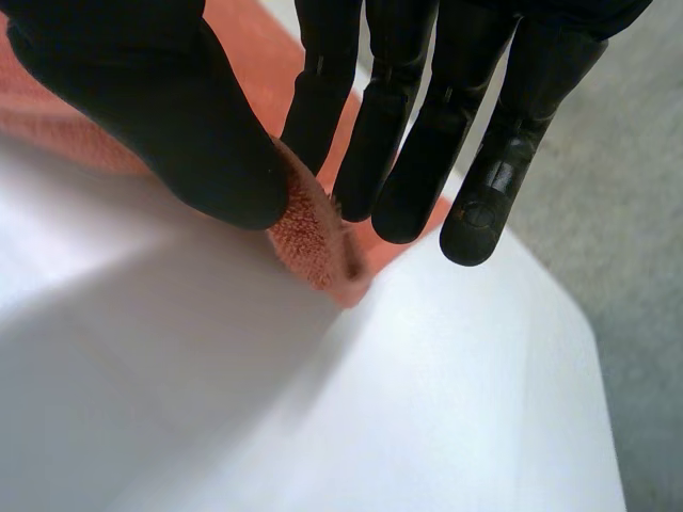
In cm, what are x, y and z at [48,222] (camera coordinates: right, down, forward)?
(-11.4, -1.2, 16.4)

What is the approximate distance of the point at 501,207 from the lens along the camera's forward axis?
4.54 inches

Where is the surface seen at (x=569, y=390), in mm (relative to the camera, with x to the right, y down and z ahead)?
(219, 131, 394)

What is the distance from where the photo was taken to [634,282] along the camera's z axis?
559mm

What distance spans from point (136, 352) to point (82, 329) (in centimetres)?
2.0

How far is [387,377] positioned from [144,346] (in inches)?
5.18

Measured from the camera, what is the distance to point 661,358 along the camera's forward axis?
57.9cm

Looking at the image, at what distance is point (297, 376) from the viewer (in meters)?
0.196

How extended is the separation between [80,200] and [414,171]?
0.468 feet

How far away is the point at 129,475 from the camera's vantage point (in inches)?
5.16

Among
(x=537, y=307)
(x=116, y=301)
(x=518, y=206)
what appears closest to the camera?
(x=116, y=301)

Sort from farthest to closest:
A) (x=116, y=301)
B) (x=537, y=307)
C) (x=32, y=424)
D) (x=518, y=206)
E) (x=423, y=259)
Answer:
(x=518, y=206)
(x=537, y=307)
(x=423, y=259)
(x=116, y=301)
(x=32, y=424)

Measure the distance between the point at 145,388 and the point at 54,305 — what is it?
43mm

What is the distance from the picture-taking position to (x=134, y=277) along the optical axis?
17.3 centimetres

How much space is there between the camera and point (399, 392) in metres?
0.234

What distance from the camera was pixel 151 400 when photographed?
14.8 centimetres

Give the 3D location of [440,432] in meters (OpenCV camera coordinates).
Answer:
(0.058, 0.101, 0.235)

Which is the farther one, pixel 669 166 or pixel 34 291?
pixel 669 166

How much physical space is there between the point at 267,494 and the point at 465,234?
11.9 centimetres

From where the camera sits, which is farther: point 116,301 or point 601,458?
point 601,458

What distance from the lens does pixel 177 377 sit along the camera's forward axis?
159mm

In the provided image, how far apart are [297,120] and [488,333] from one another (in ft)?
0.869

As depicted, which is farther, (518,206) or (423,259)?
(518,206)
